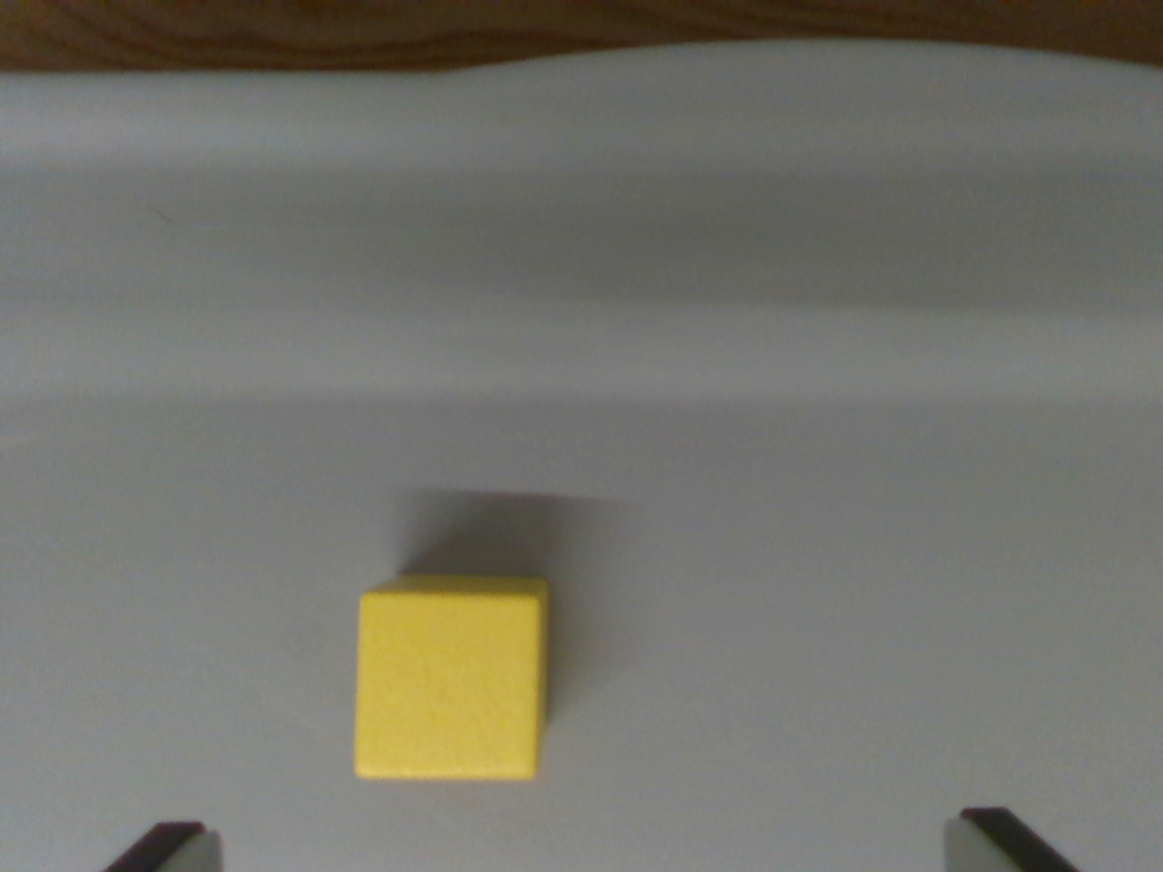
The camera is 31.6 cm above the work surface.
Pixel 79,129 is 11.5 cm above the work surface.
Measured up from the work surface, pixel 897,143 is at 11.1 cm.
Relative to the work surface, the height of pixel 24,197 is 9.7 cm.
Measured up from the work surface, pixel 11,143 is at 11.4 cm.
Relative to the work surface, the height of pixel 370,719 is 4.7 cm.
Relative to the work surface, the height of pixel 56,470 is 0.0 cm.
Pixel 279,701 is 0.0 cm above the work surface.
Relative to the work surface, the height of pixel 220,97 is 11.7 cm.
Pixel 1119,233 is 7.4 cm above the work surface.
